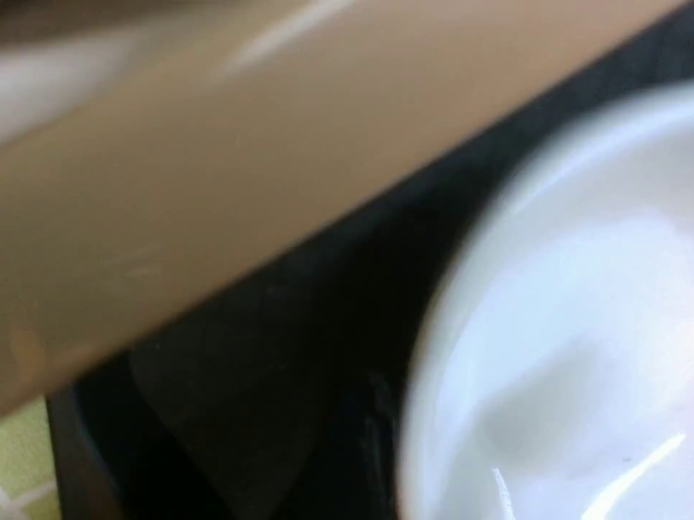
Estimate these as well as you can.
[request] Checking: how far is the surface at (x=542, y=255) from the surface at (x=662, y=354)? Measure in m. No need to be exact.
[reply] approx. 0.05 metres
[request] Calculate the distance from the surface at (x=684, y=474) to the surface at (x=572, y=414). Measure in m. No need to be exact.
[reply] approx. 0.04 metres
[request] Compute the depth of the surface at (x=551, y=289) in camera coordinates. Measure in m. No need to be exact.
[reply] approx. 0.17 metres
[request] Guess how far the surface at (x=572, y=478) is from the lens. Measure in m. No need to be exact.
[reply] approx. 0.18 metres
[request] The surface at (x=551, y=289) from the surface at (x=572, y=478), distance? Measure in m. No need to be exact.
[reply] approx. 0.05 metres
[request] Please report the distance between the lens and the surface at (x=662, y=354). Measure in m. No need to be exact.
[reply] approx. 0.18 metres
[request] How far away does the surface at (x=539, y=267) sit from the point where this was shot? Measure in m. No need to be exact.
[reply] approx. 0.16 metres
